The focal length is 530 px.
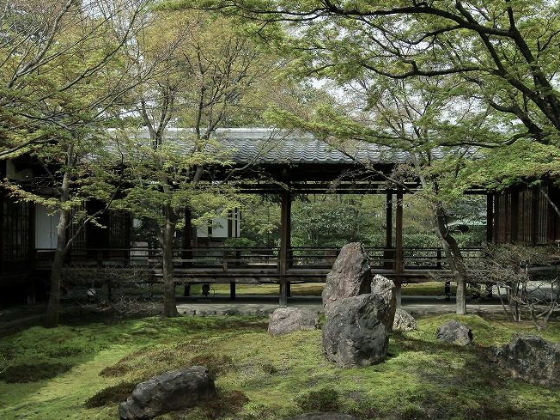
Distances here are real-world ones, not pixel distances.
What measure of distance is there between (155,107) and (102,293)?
6419 mm

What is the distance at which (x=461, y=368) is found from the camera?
8.80 m

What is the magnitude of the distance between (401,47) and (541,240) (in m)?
15.0

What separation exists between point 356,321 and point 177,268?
9.55 meters

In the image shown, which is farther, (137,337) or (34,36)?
(137,337)

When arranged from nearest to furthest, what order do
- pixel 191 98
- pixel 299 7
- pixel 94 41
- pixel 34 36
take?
pixel 299 7
pixel 34 36
pixel 94 41
pixel 191 98

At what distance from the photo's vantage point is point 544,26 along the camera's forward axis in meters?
8.69

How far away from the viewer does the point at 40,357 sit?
35.0 feet

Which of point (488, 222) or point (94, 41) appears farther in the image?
point (488, 222)

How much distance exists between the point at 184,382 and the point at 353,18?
5.36 metres

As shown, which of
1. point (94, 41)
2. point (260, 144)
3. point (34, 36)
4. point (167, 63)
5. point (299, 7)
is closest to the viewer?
point (299, 7)

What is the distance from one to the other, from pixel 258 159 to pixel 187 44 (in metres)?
3.84

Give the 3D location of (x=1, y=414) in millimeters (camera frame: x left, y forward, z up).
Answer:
(4004, 7521, -2941)

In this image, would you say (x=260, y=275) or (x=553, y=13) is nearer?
(x=553, y=13)

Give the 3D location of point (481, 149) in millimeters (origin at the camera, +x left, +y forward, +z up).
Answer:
(-5447, 14185, 1618)

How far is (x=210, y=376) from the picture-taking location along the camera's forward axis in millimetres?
8010

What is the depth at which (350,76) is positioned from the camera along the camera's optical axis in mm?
7436

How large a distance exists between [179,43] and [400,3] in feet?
20.0

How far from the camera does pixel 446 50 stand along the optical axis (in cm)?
919

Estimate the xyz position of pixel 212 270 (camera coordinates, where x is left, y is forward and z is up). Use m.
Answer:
(2.10, 16.40, -1.91)

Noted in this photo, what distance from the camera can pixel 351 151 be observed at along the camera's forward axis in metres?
16.9

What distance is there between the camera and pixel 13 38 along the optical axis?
7.89m

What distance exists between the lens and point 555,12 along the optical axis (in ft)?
29.4
